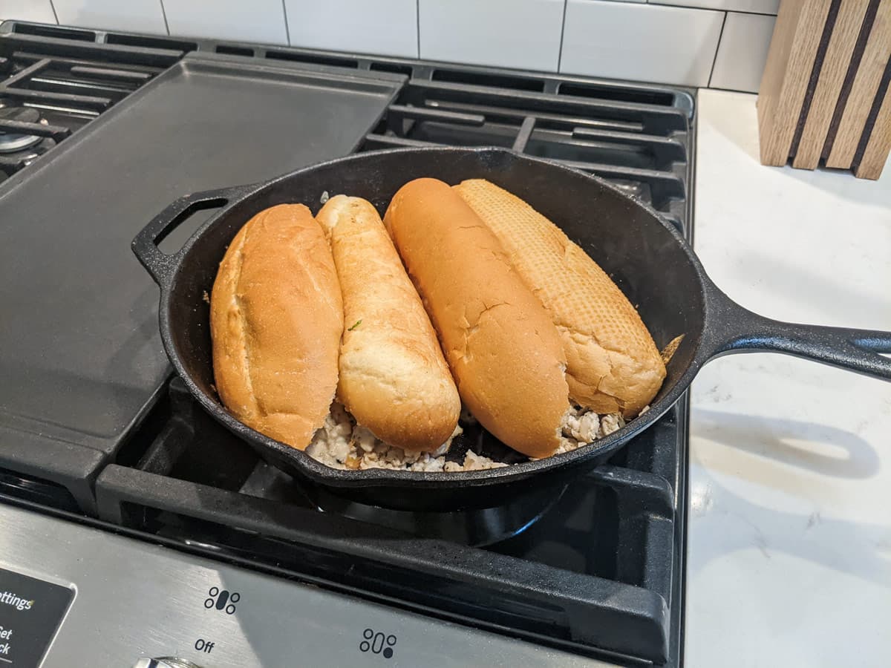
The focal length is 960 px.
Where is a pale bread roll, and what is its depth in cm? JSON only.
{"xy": [482, 317], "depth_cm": 48.0}
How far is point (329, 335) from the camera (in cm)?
47.2
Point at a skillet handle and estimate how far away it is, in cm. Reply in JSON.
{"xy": [168, 226], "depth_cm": 51.4}
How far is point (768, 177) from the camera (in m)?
0.665
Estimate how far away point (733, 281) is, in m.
0.579
